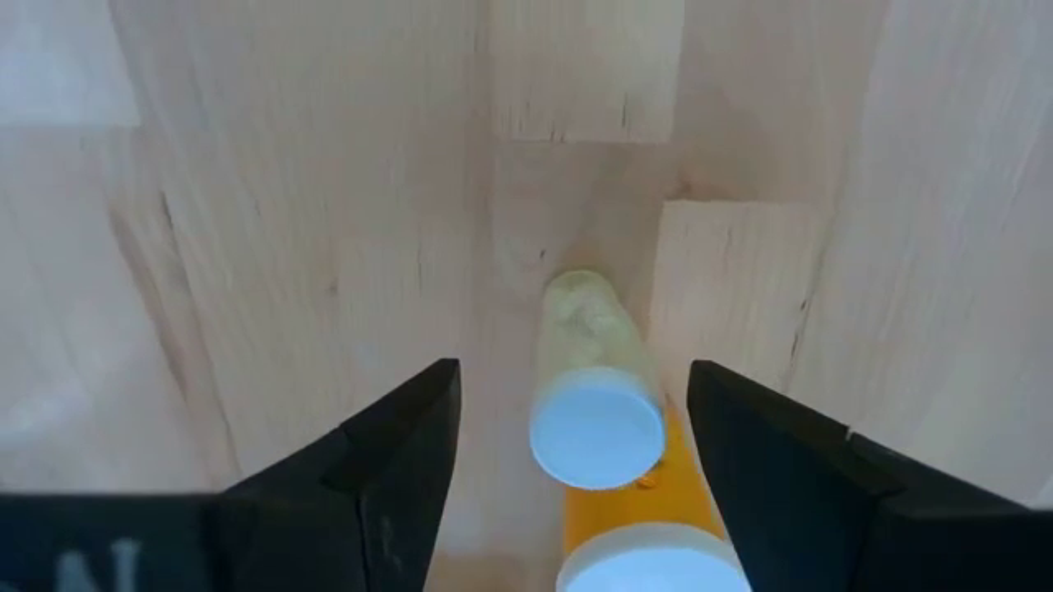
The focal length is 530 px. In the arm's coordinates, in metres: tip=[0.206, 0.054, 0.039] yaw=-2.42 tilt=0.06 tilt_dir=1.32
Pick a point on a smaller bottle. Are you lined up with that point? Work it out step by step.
Smaller bottle: at (598, 426)
Spot straight below the gripper: (576, 379)
Gap right in the image ≈ 0.003 m
Gap up in the image ≈ -0.004 m
Image right, in the arm's axes = (cos(yaw), sin(yaw)) = (cos(-2.42), sin(-2.42)) = (-0.751, -0.661)
Image up, in the arm's axes = (-sin(yaw), cos(yaw)) = (0.661, -0.751)
Move = gap right × image right + gap up × image up = 0.003 × (-0.751, -0.661) + (-0.004) × (0.661, -0.751) = (-0.005, 0.001) m
Goal = tip + move = (0.206, 0.054) + (-0.005, 0.001) = (0.201, 0.055) m
Length of the move = √((-0.005)² + 0.001²) = 0.005 m
Lined up (within 0.02 m)? 0.005 < 0.02, so yes
